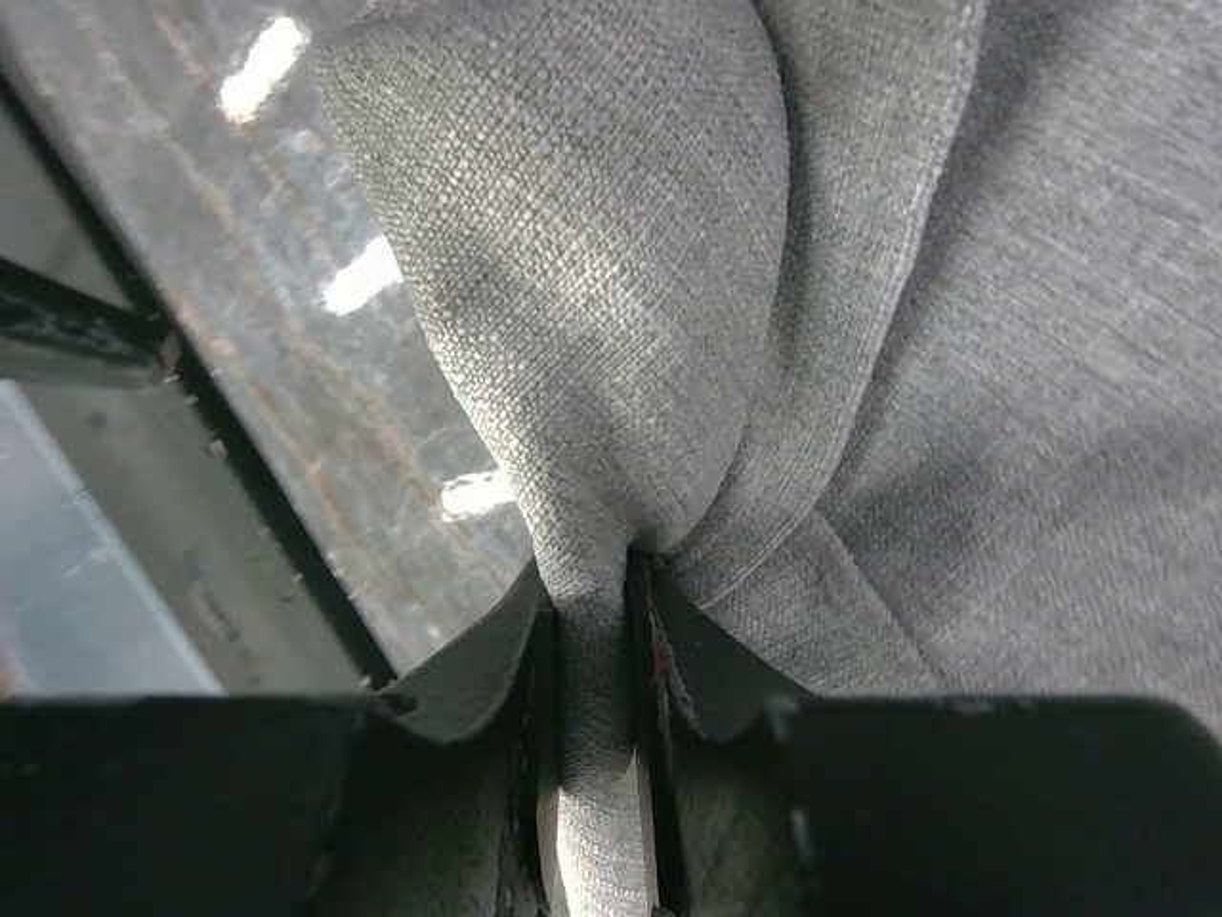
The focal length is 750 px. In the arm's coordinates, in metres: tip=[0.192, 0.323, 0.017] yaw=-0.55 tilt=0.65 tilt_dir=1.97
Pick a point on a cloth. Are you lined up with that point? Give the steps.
Cloth: pixel (821, 300)
Going straight down, the gripper lands at: (618, 544)
Error right in the picture ≈ 0.036 m
Error up in the picture ≈ 0.058 m
Picture right, in the arm's axes = (cos(yaw), sin(yaw)) = (cos(-0.55), sin(-0.55)) = (0.853, -0.523)
Picture up, in the arm's axes = (-sin(yaw), cos(yaw)) = (0.523, 0.853)
Move = error right × picture right + error up × picture up = 0.036 × (0.853, -0.523) + 0.058 × (0.523, 0.853) = (0.061, 0.031) m
Target = tip + move = (0.192, 0.323) + (0.061, 0.031) = (0.253, 0.354) m
Length of the move = √(0.061² + 0.031²) = 0.068 m
Lined up (within 0.02 m)? 0.068 ≥ 0.02, so no
